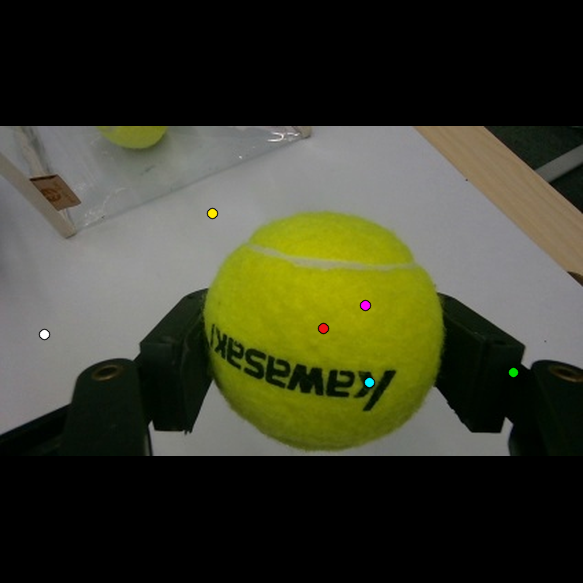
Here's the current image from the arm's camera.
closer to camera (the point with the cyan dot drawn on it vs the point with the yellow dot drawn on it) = point with the cyan dot drawn on it
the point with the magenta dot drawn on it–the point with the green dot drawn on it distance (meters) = 0.040
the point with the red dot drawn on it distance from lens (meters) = 0.062
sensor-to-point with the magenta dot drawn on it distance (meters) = 0.064
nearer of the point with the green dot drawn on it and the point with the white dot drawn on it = point with the green dot drawn on it
